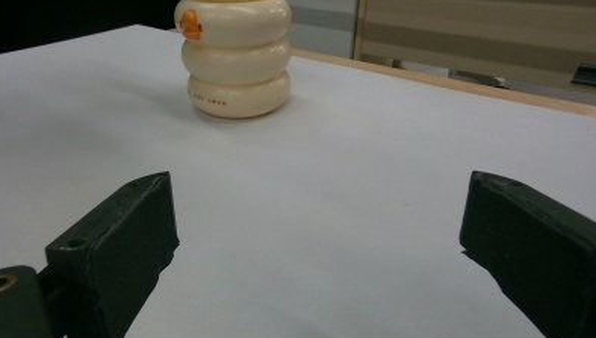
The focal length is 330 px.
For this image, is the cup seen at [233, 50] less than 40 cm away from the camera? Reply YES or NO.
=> YES.
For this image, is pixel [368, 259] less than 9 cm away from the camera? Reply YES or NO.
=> NO.
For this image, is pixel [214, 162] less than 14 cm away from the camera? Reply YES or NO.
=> NO.
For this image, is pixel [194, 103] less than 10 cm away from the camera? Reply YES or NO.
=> NO.
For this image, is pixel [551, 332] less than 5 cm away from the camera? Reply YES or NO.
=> NO.
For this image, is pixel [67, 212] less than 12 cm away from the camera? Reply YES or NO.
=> NO.
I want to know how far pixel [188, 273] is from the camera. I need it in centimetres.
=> About 16.8 cm.
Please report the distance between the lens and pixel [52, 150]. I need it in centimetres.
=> About 26.0 cm.
